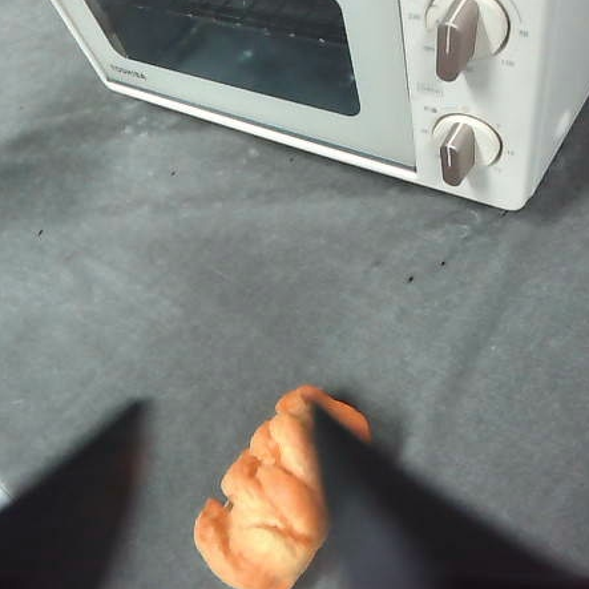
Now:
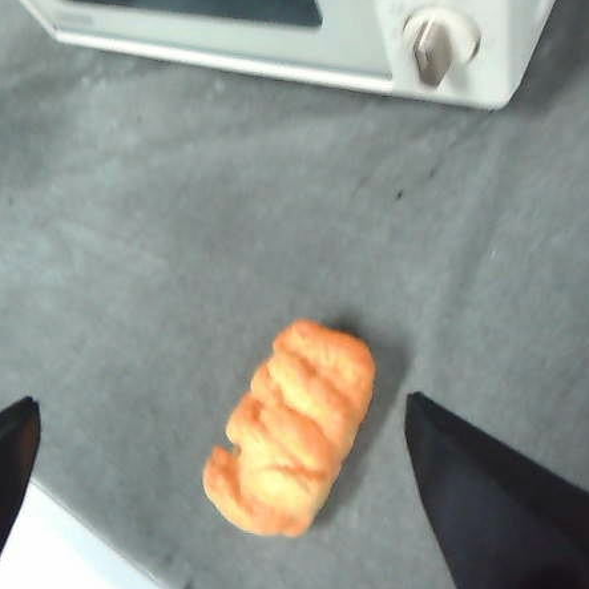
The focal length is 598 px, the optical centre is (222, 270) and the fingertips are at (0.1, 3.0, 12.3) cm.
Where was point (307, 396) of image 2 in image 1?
[303, 460]
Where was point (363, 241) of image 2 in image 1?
[371, 317]
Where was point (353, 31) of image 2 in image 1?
[386, 123]
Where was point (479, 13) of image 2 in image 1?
[505, 124]
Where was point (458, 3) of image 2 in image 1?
[487, 112]
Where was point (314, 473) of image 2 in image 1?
[302, 538]
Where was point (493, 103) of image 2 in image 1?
[509, 206]
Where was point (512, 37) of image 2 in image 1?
[533, 149]
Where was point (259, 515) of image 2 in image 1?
[245, 571]
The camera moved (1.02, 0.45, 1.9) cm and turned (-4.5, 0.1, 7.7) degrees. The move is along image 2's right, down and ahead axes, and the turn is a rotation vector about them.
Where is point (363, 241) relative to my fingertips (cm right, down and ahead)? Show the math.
Same point in image 1: (371, 317)
Lens distortion: small
With the camera's turn undone = (371, 317) rotated by (4.5, -0.1, -7.7) degrees = (371, 250)
Parallax in y = 250 - 241 = 9 px, too small to triangulate
Depth by eye ~ 34.9 cm
Right of the camera = (x - centre x) * depth / focal length = (363 - 222) * 34.9 / 598 = 8.2 cm
Down from the camera = (y - centre y) * depth / focal length = (241 - 270) * 34.9 / 598 = -1.7 cm
From the fingertips = (right, down, depth) - fingertips = (8.2, -1.7, 34.9) - (0.1, 3.0, 12.3) = (8.1, -4.7, 22.6) cm
Would the fingertips close on that exact spot? no
